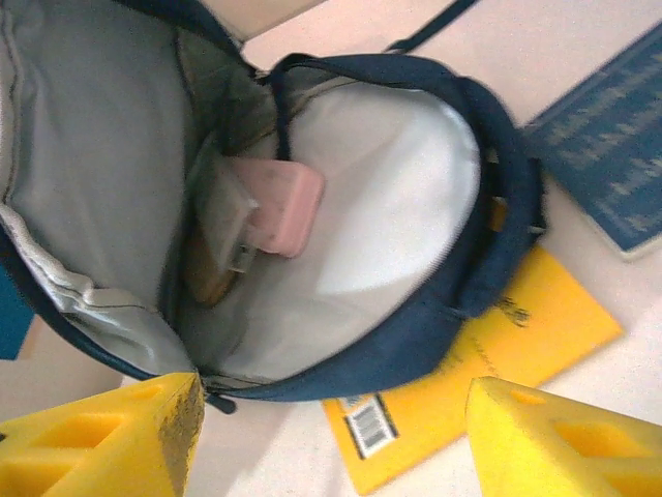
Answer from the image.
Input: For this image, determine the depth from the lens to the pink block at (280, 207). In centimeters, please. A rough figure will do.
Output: 36
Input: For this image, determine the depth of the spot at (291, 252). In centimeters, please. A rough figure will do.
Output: 35
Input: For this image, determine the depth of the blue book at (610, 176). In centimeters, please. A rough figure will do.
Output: 25
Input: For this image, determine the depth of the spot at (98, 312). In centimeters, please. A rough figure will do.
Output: 22
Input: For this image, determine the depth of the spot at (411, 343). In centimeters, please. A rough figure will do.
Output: 24
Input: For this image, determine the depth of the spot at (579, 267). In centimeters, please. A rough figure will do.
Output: 26
